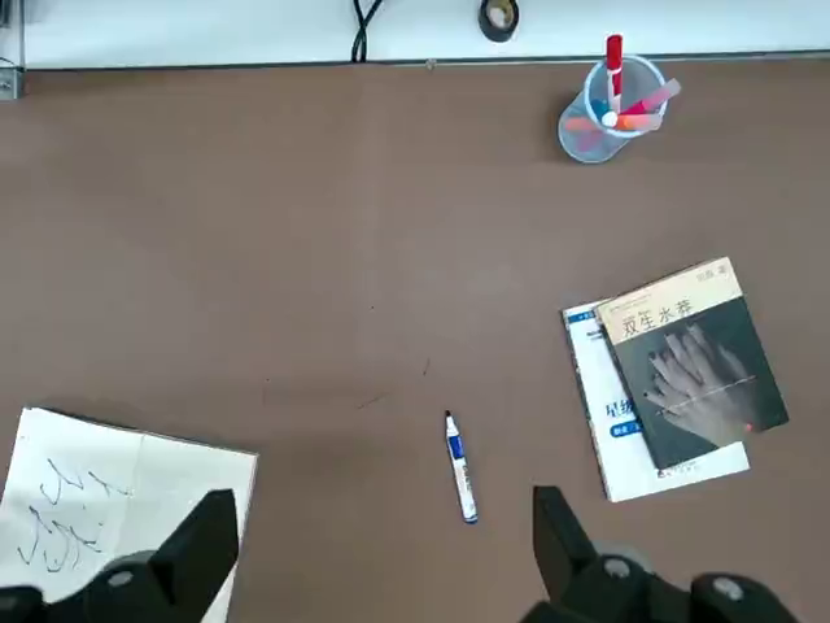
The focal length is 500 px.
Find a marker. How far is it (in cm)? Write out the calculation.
Position in the image: (454, 438)
Opposite edges: (447, 410), (472, 523)
Size in the image = sqrt((472 - 447)^2 + (523 - 410)^2) = 116 px
Physical size: about 13.7 cm
Depth = focal length * physical size / size in the image = 500 * 13.7 / 116 = 59.1 cm
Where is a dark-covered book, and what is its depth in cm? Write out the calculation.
Position in the image: (684, 340)
Opposite edges: (661, 280), (723, 445)
Size in the image = sqrt((723 - 661)^2 + (445 - 280)^2) = 176 px
Physical size: about 20.7 cm
Depth = focal length * physical size / size in the image = 500 * 20.7 / 176 = 58.8 cm
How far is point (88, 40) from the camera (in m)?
0.624
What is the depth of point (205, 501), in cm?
12.9
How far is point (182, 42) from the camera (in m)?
0.624
